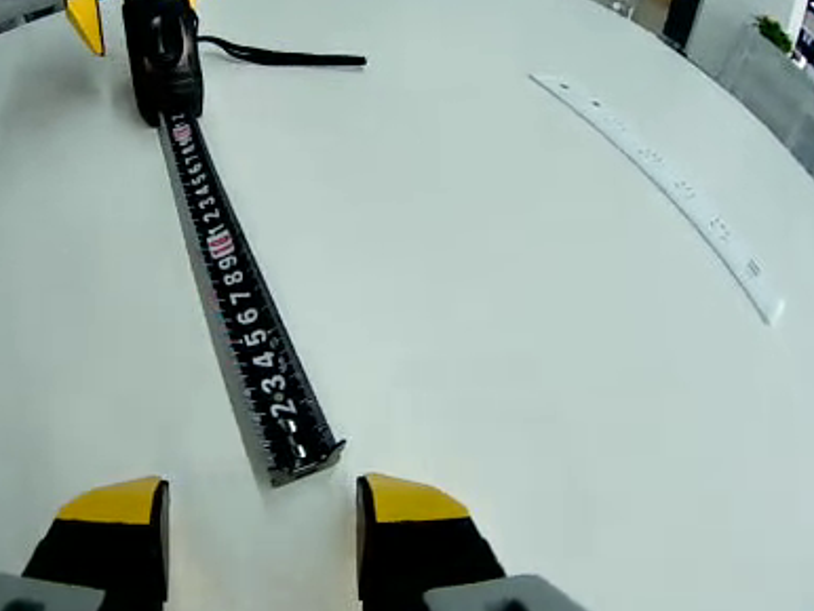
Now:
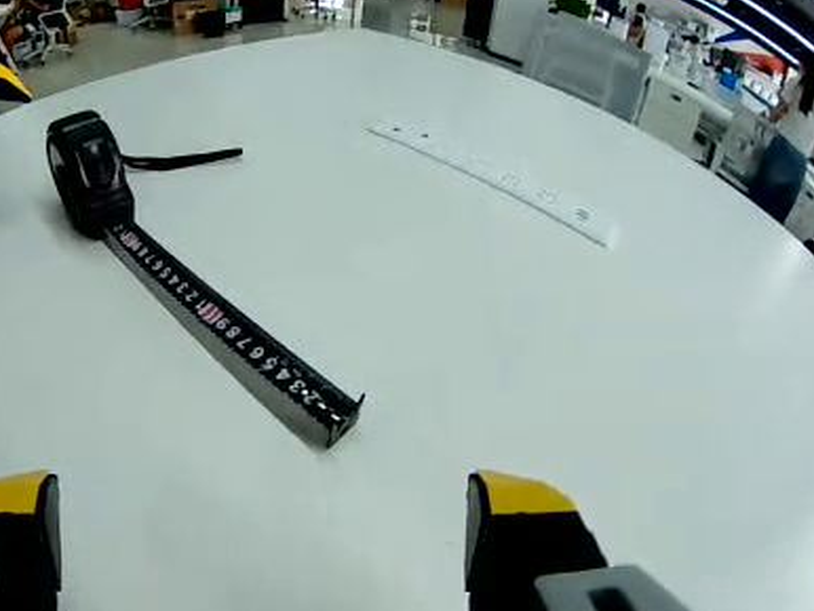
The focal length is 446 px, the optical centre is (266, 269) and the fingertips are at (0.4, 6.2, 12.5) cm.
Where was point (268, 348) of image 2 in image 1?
[264, 315]
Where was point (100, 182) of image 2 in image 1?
[160, 60]
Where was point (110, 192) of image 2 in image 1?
[174, 75]
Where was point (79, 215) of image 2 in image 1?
[140, 96]
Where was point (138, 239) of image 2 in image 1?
[190, 133]
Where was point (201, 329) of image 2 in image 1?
[201, 263]
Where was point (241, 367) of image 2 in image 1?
[219, 328]
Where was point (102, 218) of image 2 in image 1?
[164, 103]
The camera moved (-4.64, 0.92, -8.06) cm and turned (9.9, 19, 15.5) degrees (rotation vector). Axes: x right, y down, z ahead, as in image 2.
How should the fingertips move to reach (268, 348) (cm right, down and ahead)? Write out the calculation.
Same point in image 1: (264, 315)
Lens distortion: small
Without the rotation = (264, 315) rotated by (-9.9, -19, -15.5) degrees = (134, 420)
Parallax in x = 134 - 268 = -134 px
Pixels from centre = 134 - 266 = -132 px
Depth = (focal length * move right - pixels from centre * move ahead) / parallax = (446 * (-4.64) - (-132) * (-8.06)) / (-134) = (-2069.44 - 1063.92) / (-134) = -3133.36 / (-134) = 23.4 cm
Right of the camera = (x - centre x) * depth / focal length = (268 - 266) * 23.4 / 446 = 0.1 cm
Down from the camera = (y - centre y) * depth / focal length = (348 - 269) * 23.4 / 446 = 4.1 cm
Offset = (right, down, depth) - fingertips = (0.1, 4.1, 23.4) - (0.4, 6.2, 12.5) = (-0.3, -2.1, 10.9) cm
Is that point where the fingertips would close? no
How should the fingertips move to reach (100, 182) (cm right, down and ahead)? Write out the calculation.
Same point in image 1: (160, 60)
Lens distortion: large, but it mostly cancels out here
Without the rotation = (160, 60) rotated by (-9.9, -19, -15.5) degrees = (-53, 181)
Parallax in x = -53 - 100 = -153 px
Pixels from centre = -53 - 266 = -319 px
Depth = (focal length * move right - pixels from centre * move ahead) / parallax = (446 * (-4.64) - (-319) * (-8.06)) / (-153) = (-2069.44 - 2571.14) / (-153) = -4640.58 / (-153) = 30.3 cm
Right of the camera: about -12.0 cm
Down from the camera: about -6.3 cm
Offset = (right, down, depth) - fingertips = (-12.0, -6.3, 30.3) - (0.4, 6.2, 12.5) = (-12.4, -12.5, 17.8) cm
Is that point where the fingertips would close? no
